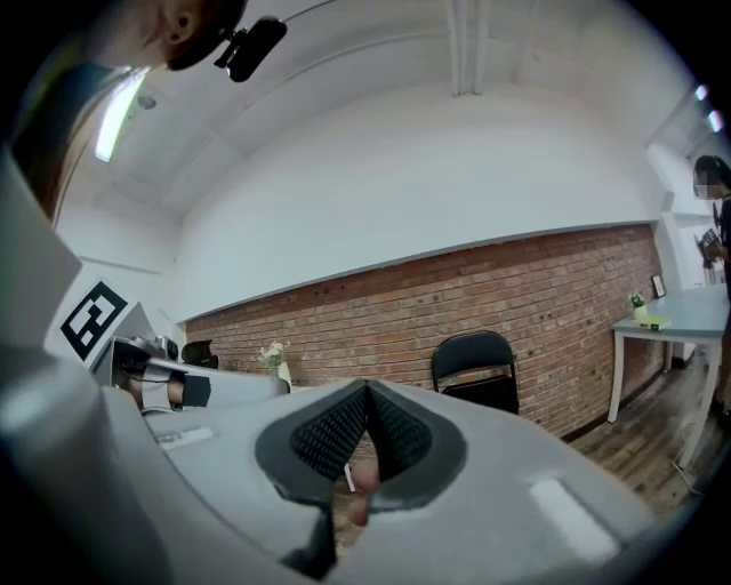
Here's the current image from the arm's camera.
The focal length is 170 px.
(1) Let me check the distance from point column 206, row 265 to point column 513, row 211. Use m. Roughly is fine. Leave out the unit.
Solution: 2.50
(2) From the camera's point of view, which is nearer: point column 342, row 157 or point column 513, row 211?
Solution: point column 513, row 211
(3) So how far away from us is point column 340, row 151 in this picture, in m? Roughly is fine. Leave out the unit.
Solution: 1.05
